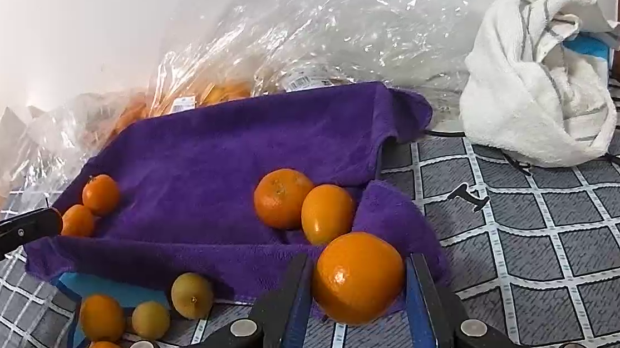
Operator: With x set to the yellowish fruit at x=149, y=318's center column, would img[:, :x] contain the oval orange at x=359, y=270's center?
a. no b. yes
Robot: a.
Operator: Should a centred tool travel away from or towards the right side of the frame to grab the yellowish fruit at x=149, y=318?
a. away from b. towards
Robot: a.
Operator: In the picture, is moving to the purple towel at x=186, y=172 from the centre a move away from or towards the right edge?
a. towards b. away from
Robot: b.
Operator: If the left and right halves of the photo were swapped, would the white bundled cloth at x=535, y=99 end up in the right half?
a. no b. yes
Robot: a.
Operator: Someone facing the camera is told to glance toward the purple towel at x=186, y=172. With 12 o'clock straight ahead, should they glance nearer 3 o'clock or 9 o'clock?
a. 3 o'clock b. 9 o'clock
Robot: a.
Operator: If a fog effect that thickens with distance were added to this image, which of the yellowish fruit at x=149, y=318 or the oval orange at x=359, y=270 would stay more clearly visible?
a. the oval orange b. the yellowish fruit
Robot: a.
